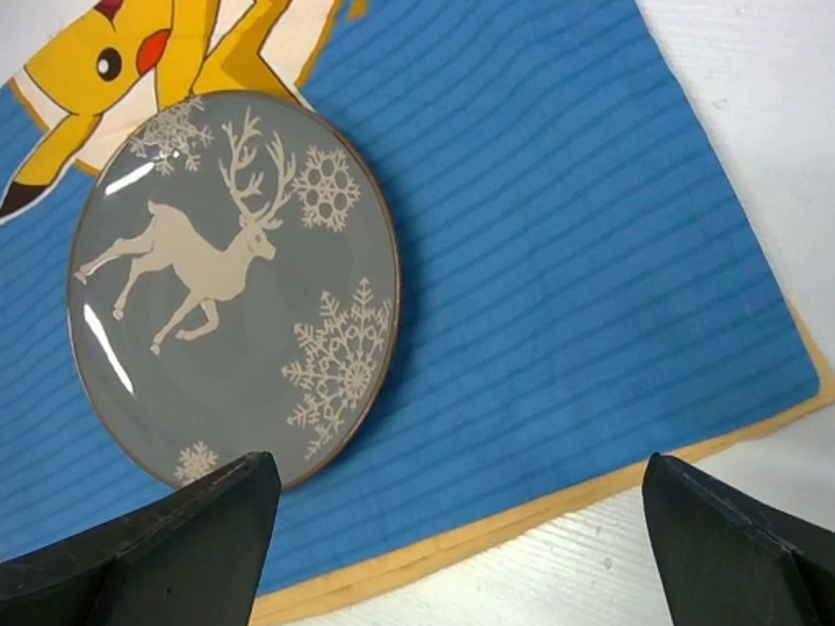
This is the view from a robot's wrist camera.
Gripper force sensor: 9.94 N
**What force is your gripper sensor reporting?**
9.94 N

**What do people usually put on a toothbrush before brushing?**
Toothpaste

**What's the camera depth reading for the plate at (x=234, y=305)? (Unit: cm)**
Looks like 35 cm.

**Which way must you shift to be aligned with the plate at (x=234, y=305): left or right?**
Left!

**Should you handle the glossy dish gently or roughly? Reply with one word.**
Gently

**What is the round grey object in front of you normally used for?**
It is normally used for serving or holding food.

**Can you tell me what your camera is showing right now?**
A grey plate decorated with a reindeer and snowflakes rests on a blue cloth with a yellow cartoon character, with two dark gripper fingers at the bottom.

